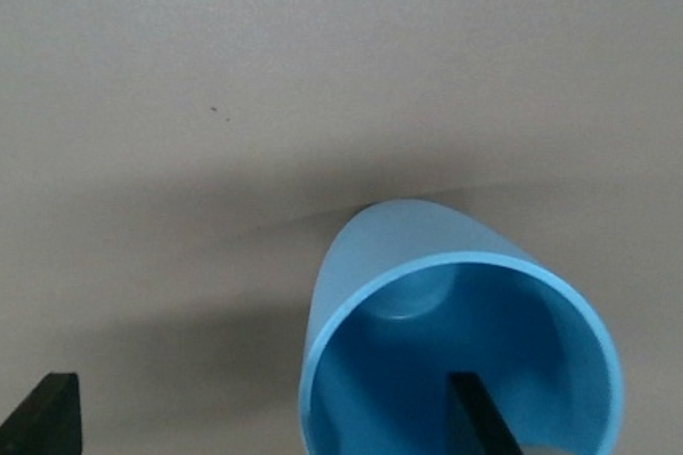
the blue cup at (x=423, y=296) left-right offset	right 5.6 centimeters
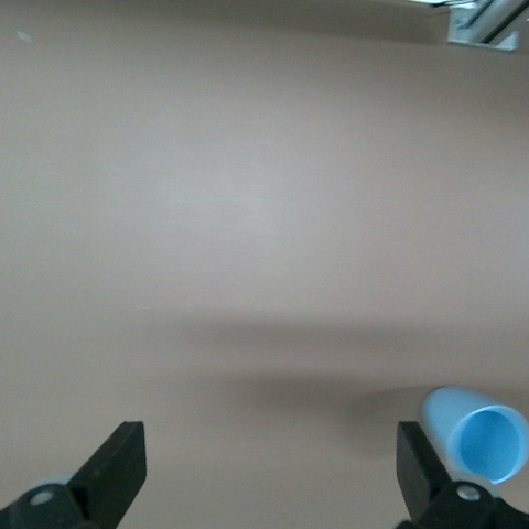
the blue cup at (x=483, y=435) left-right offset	right 21.3 centimeters
